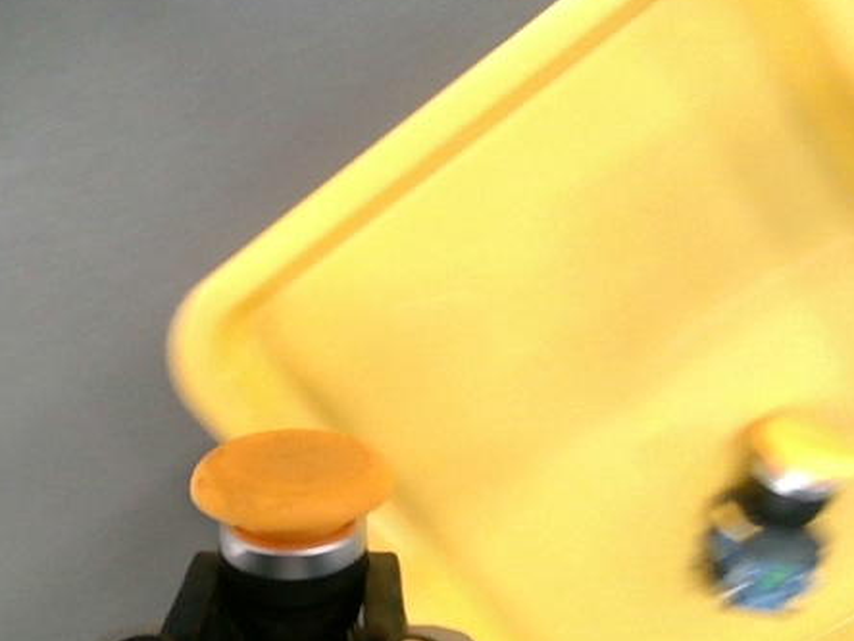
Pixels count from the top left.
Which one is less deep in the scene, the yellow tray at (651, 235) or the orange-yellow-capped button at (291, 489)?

The orange-yellow-capped button

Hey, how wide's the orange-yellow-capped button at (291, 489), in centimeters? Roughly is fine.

4 cm

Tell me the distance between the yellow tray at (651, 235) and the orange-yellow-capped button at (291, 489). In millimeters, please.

208 mm

